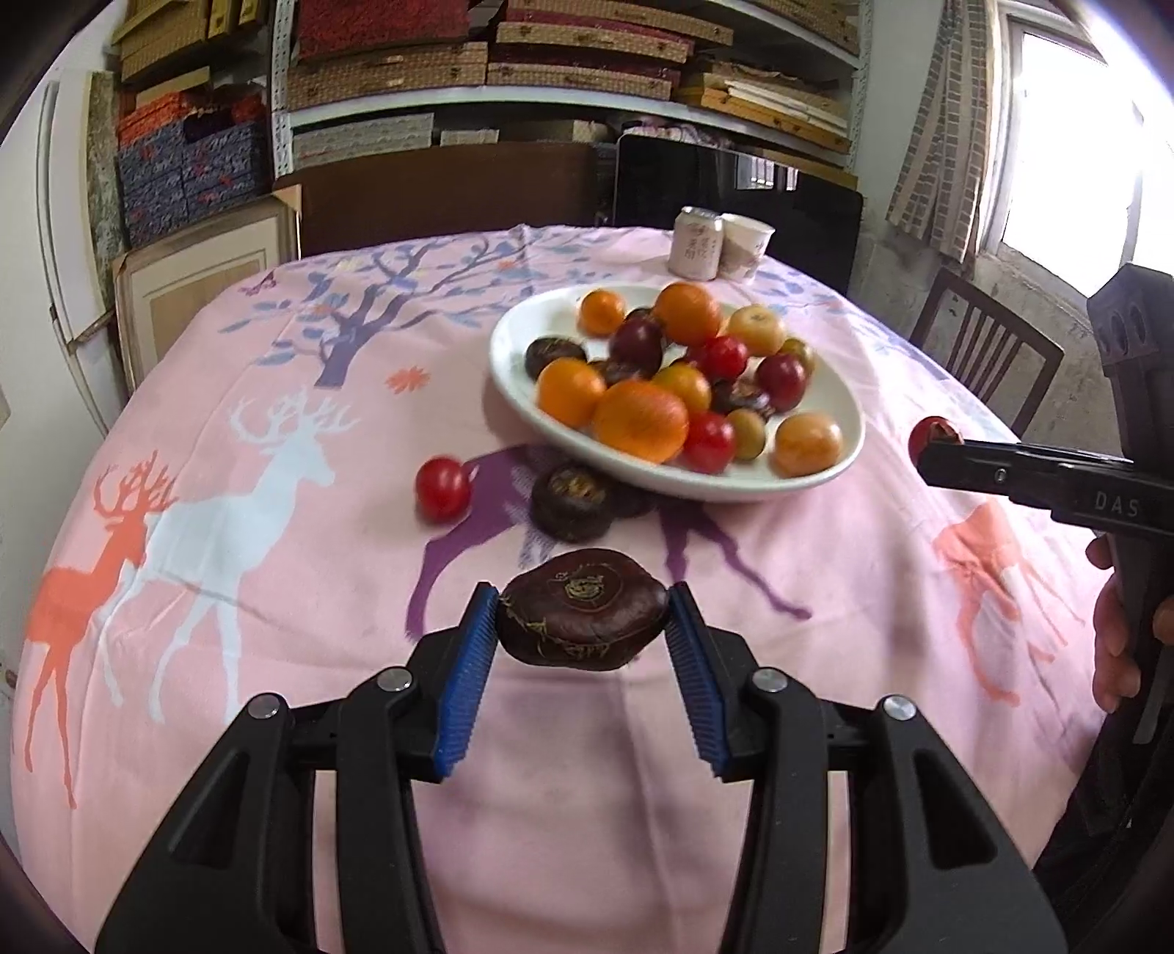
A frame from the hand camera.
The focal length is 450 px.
If the loose red tomato at (442, 487) and the paper cup swapped places, would the loose red tomato at (442, 487) look bigger to the camera afterward?
=> no
Seen from the camera, does reaching the paper cup from its right put the hand between the loose red tomato at (442, 487) and the paper cup?
=> no
Sliding the loose red tomato at (442, 487) toward the paper cup? Push it left or right, as the camera sees it?
=> right
